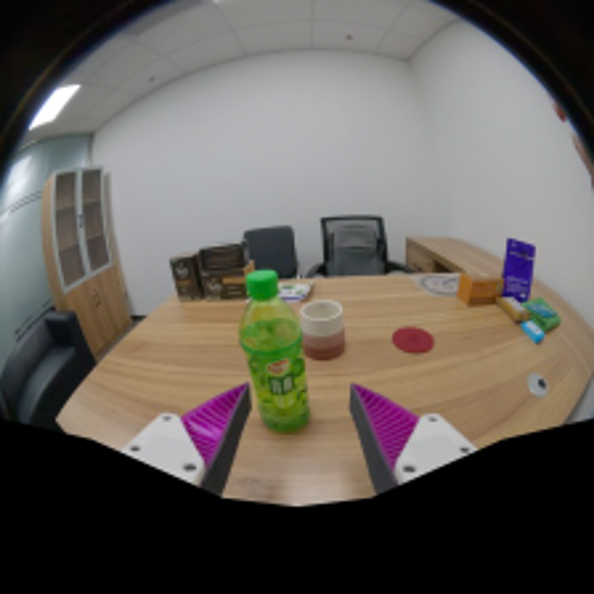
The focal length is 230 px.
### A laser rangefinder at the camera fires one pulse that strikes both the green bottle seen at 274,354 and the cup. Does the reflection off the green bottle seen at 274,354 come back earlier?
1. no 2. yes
2

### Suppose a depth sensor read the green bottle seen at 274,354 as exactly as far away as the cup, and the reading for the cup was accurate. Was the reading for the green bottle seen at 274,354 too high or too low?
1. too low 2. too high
2

